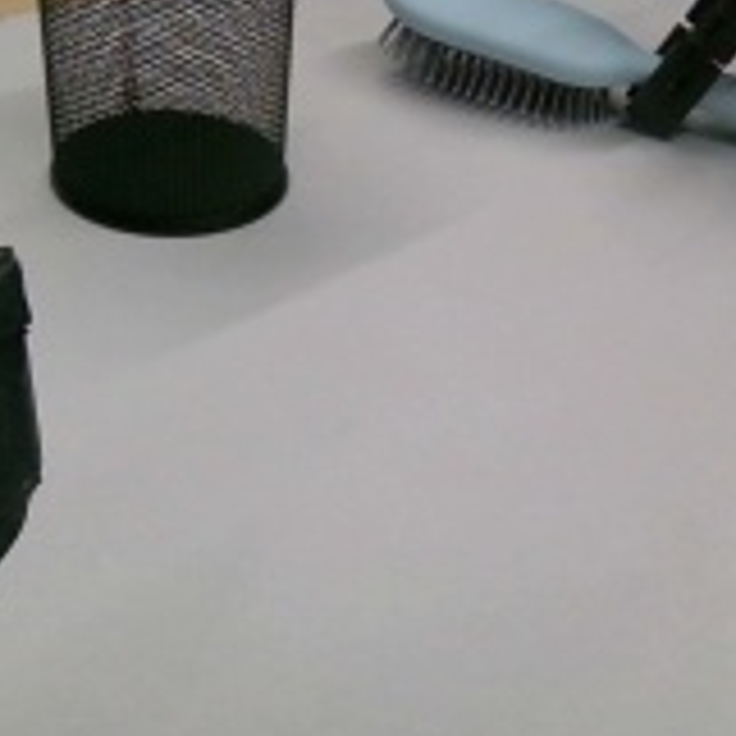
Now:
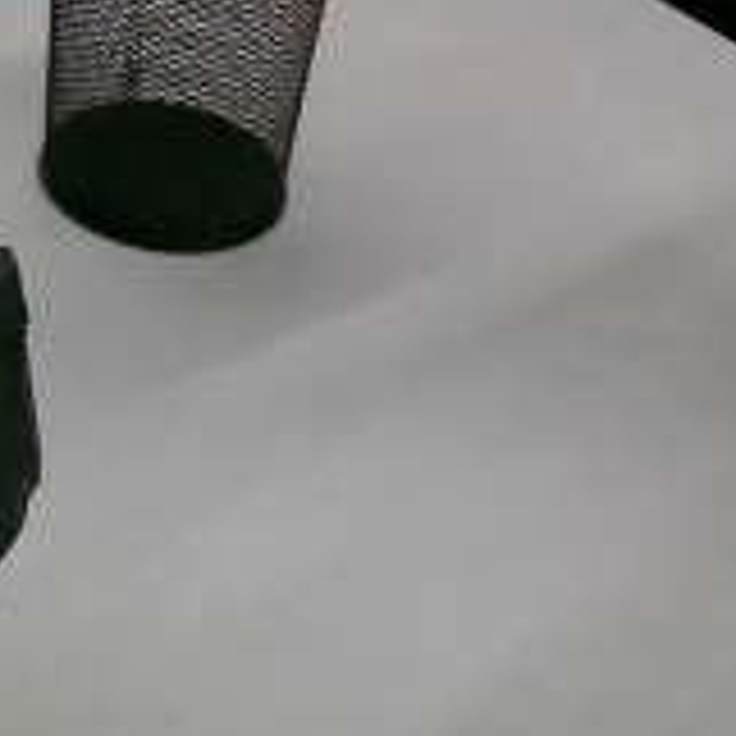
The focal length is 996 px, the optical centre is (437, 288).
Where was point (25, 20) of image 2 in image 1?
[28, 59]
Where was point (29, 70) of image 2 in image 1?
[34, 98]
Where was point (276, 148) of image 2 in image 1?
[266, 125]
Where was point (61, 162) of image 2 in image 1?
[68, 167]
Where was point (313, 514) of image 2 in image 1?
[330, 448]
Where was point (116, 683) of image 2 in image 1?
[145, 606]
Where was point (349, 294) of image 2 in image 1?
[355, 258]
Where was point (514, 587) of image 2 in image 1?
[536, 496]
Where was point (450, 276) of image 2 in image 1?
[453, 234]
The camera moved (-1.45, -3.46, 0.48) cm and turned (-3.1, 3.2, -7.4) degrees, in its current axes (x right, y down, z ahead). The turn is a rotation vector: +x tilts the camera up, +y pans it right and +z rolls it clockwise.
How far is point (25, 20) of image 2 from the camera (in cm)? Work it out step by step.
Match in image 1: (28, 59)
Lens distortion: small
Without the rotation = (28, 59) rotated by (3.1, -3.2, 7.4) degrees = (-7, -62)
Disparity in y = -62 - 20 = -82 px
Pixels from centre = -62 - 288 = -350 px
Depth = (focal length × move down - pixels from centre × move ahead) / disparity = (996 × (-3.46) - (-350) × 0.48) / (-82) = (-3446.16 - (-168)) / (-82) = -3278.16 / (-82) = 40.0 cm
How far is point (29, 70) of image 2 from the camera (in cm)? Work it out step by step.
Match in image 1: (34, 98)
Lens distortion: small
Without the rotation = (34, 98) rotated by (3.1, -3.2, 7.4) degrees = (-5, -20)
Disparity in y = -20 - 70 = -90 px
Pixels from centre = -20 - 288 = -308 px
Depth = (focal length × move down - pixels from centre × move ahead) / disparity = (996 × (-3.46) - (-308) × 0.48) / (-90) = (-3446.16 - (-147.84)) / (-90) = -3298.32 / (-90) = 36.6 cm
